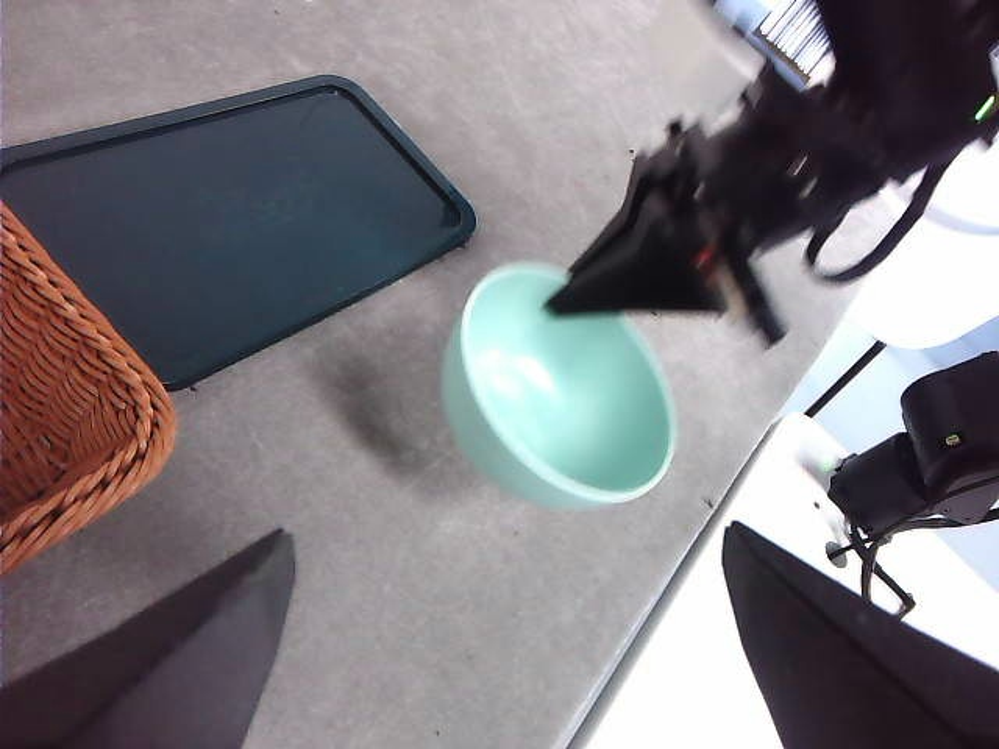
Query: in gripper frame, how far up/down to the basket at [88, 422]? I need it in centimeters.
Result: 5.2 down
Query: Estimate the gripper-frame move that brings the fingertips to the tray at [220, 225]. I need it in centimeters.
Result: 17.3 left, 0.7 up, 32.0 forward
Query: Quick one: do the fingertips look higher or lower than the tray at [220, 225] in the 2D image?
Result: lower
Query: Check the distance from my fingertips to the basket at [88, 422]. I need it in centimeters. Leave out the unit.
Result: 25.1
